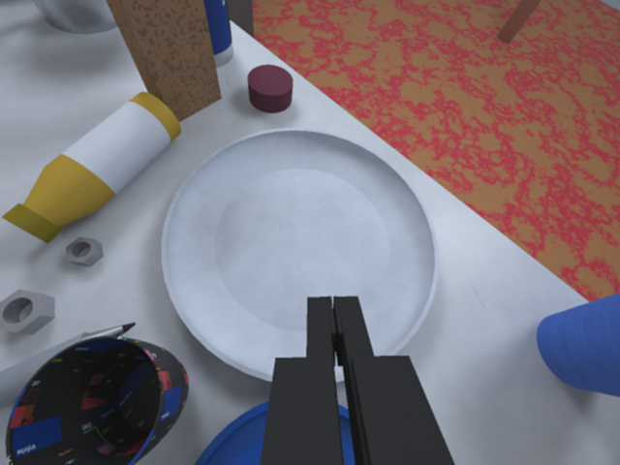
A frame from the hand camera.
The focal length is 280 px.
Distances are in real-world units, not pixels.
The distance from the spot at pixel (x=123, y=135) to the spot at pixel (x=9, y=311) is 144 mm.
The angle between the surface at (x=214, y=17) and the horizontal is 90°.
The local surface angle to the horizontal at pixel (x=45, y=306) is 87°.
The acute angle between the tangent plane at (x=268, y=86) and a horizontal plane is 0°.
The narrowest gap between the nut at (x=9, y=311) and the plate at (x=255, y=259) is 79 mm.
